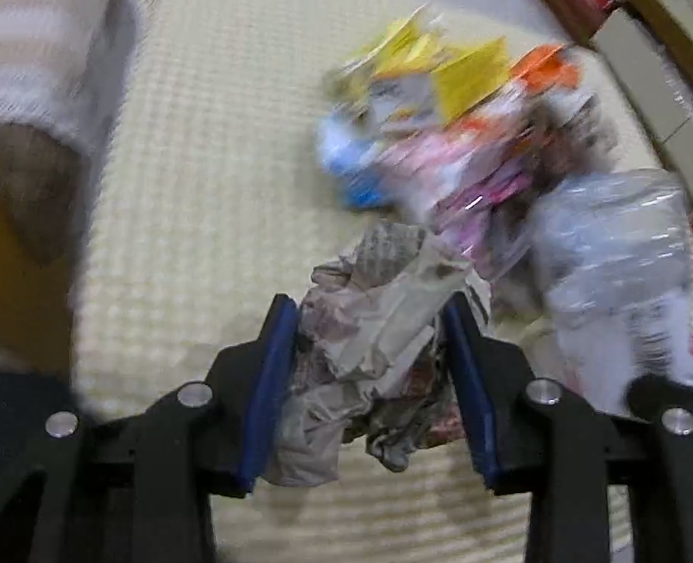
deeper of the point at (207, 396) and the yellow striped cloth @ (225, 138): The yellow striped cloth @ (225, 138).
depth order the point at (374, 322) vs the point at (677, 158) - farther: The point at (677, 158).
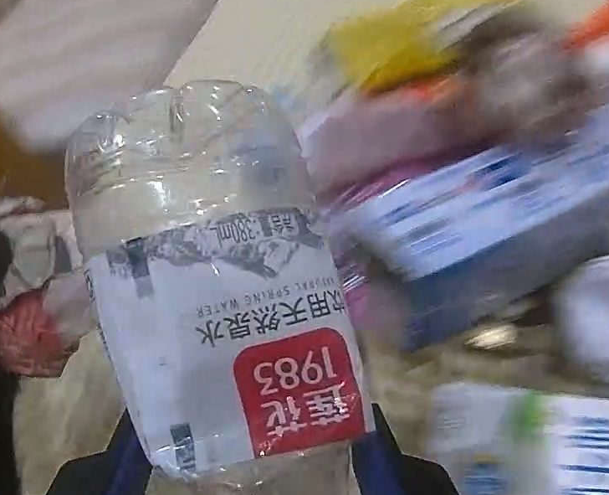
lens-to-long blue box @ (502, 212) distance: 6 in.
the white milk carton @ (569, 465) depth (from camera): 6 in.
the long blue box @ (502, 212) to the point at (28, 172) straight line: 16 in.
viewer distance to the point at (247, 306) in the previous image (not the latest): 10 in.
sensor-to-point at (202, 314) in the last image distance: 4 in.
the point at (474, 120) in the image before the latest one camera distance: 11 in.
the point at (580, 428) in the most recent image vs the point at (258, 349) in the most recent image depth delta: 2 in.
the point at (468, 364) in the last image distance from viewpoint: 8 in.
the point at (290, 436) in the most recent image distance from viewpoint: 4 in.
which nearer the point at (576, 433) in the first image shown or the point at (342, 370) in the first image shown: The point at (576, 433) in the first image shown.
